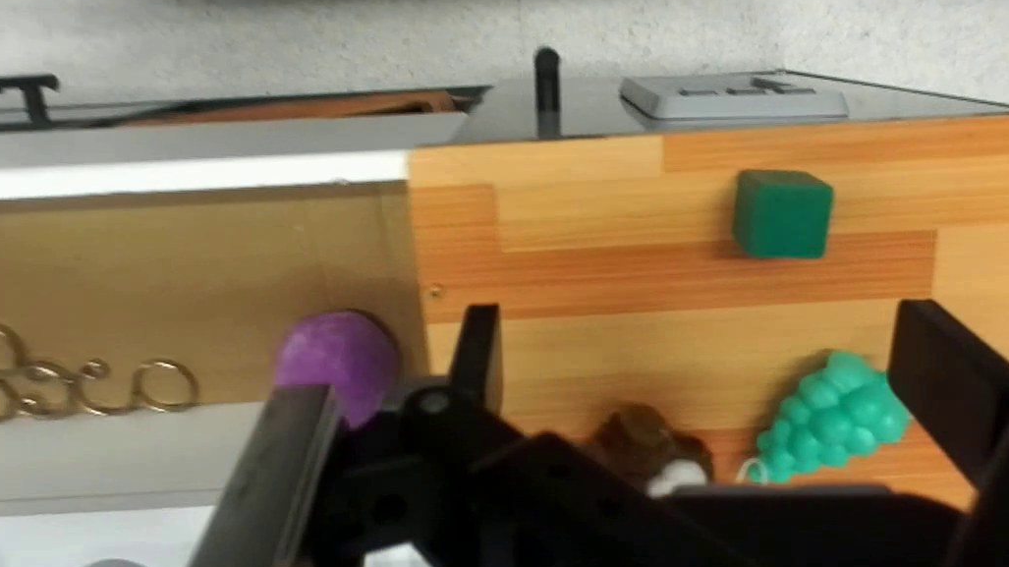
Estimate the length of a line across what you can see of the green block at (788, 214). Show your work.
Physical span ≈ 3.9 cm
Endpoints: (733, 214), (831, 214)
Span in the image = 831 - 733 = 98 px
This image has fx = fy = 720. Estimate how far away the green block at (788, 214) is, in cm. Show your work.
Depth = focal length · physical span / span in the image = 720 · 3.9 / 98 = 28.7 cm
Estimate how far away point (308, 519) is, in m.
0.089
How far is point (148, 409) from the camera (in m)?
0.438
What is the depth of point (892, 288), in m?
0.318
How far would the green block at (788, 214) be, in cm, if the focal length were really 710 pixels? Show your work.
Depth = focal length · physical span / span in the image = 710 · 3.9 / 98 = 28.3 cm
